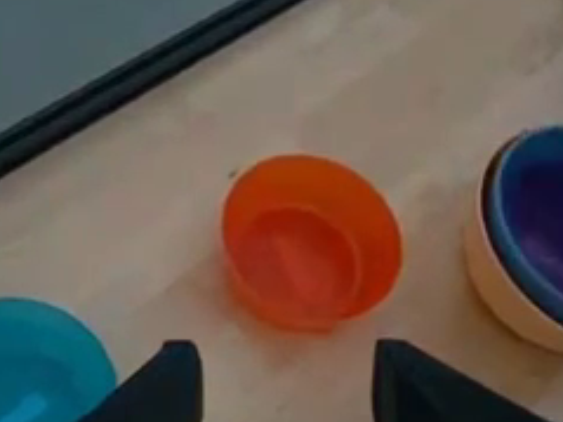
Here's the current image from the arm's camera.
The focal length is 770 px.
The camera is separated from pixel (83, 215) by 505 mm.
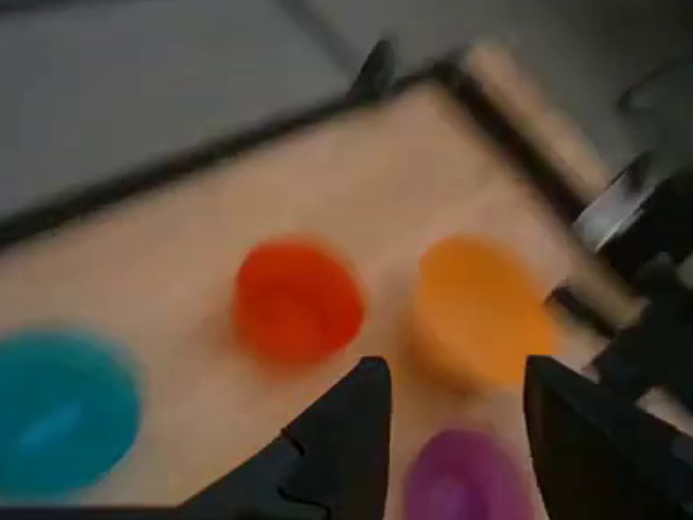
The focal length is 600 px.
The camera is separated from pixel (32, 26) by 1555 mm.
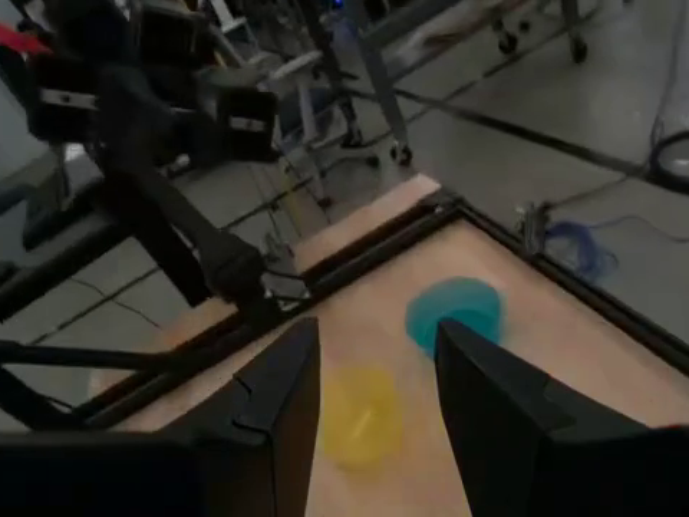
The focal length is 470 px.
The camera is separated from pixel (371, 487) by 494 mm.
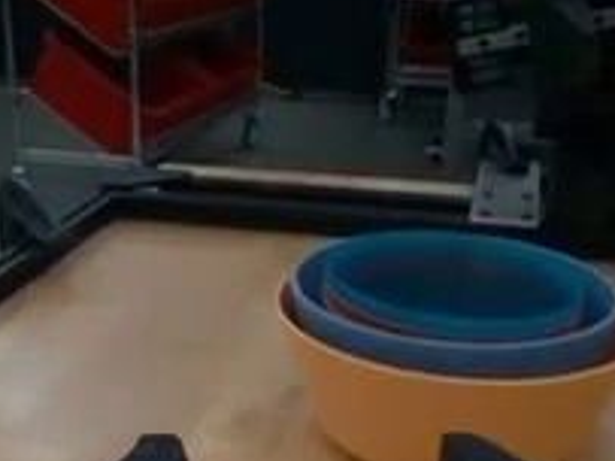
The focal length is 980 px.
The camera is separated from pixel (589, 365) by 409 mm.
